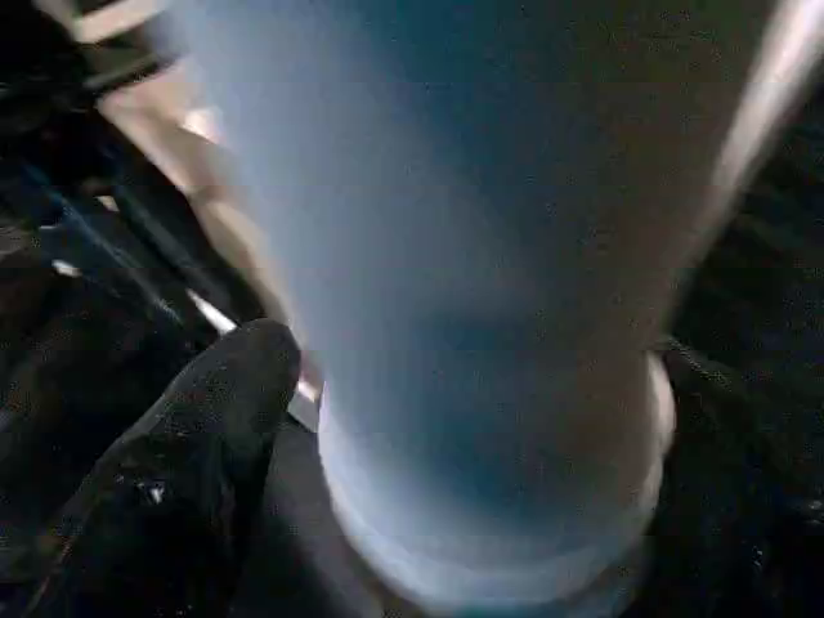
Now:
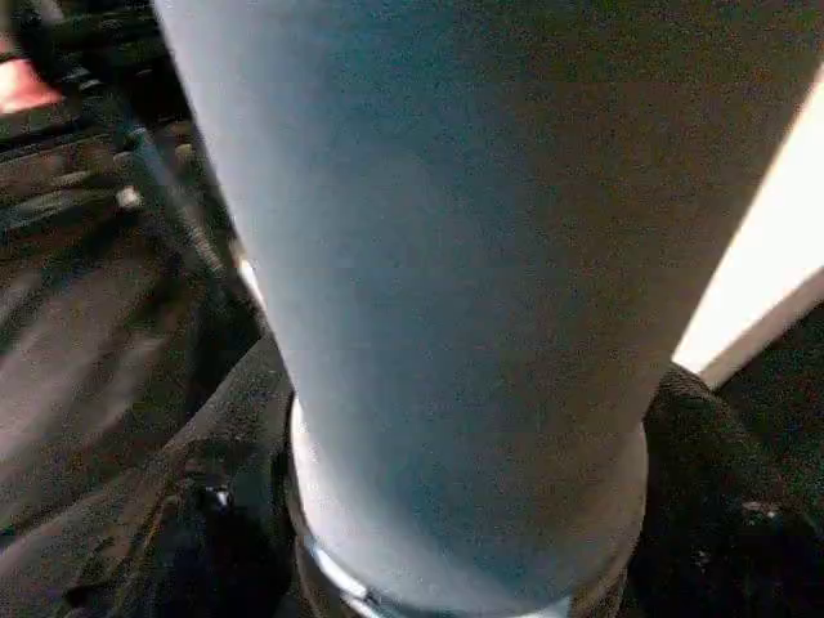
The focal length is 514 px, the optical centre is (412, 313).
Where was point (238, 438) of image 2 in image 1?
on the gripper
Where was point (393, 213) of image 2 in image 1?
out of view
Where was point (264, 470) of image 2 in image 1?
on the gripper
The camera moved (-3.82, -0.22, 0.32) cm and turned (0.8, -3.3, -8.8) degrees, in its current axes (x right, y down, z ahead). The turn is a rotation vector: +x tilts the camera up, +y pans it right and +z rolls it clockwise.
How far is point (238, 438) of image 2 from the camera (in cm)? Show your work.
Same point in image 1: it moves with the camera, so can't triangulate
Estimated depth ≈ 7.1 cm
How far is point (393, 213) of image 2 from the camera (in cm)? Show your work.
Same point in image 1: out of view, so can't triangulate
Estimated depth ≈ 4.0 cm
